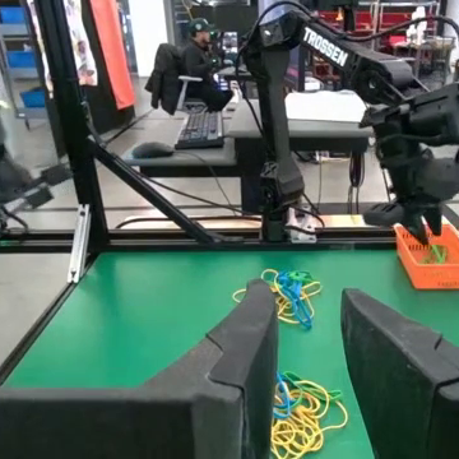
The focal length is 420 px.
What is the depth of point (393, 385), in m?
0.075
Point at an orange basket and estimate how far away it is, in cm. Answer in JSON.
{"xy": [449, 276], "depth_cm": 69.1}
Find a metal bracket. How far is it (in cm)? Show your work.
Pixel: (83, 211)
Edges: (74, 281), (86, 205)
Size in the image = sqrt((86 - 74)^2 + (281 - 205)^2) = 77 px
Actual size: about 14.7 cm
Depth = focal length * actual size / size in the image = 420 * 14.7 / 77 = 80.2 cm
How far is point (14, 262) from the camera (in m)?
2.536
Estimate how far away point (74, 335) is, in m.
0.608
